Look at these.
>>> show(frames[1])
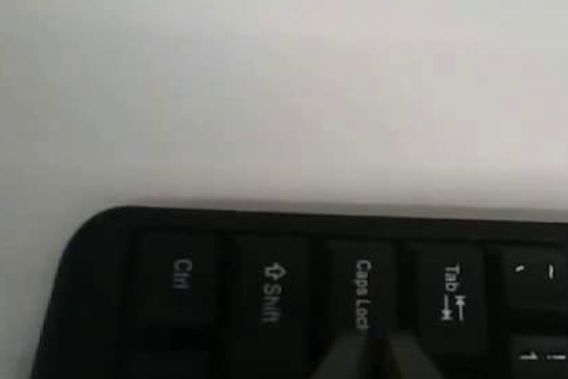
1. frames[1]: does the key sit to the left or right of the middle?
right
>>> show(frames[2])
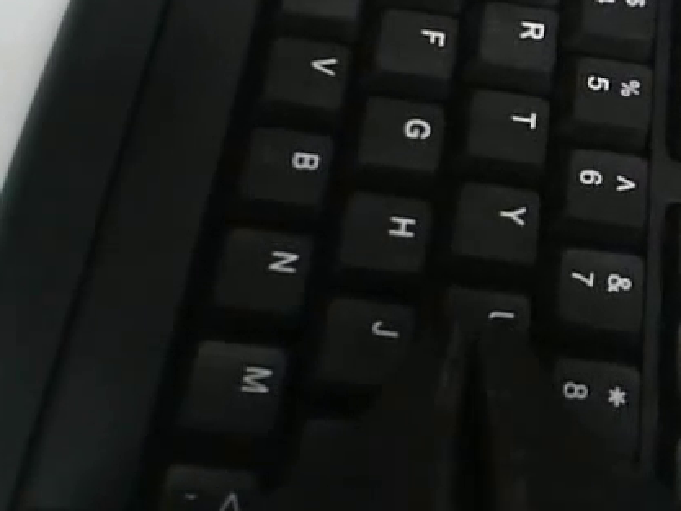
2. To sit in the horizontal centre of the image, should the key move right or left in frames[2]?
right
